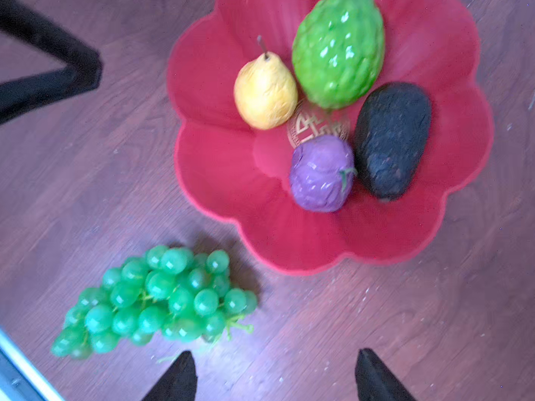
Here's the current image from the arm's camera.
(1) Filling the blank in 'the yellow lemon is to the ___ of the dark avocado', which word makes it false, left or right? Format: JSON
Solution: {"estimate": "right"}
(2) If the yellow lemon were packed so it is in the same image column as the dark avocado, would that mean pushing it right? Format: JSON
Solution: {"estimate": "yes"}
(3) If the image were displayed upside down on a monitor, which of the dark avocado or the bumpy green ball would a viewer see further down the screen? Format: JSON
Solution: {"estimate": "the bumpy green ball"}
